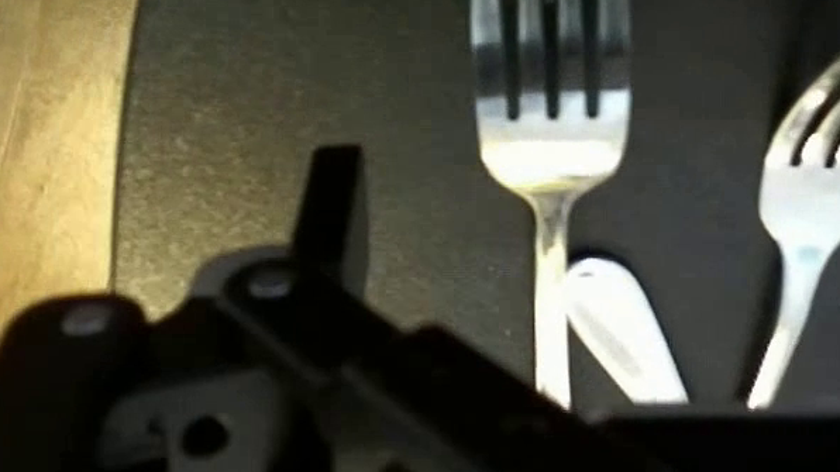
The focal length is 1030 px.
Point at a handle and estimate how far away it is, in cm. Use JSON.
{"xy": [627, 333], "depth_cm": 22.2}
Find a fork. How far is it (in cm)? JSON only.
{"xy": [553, 147], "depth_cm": 17.7}
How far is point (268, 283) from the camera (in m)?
0.114
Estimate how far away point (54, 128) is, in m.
1.113
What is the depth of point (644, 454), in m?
0.080
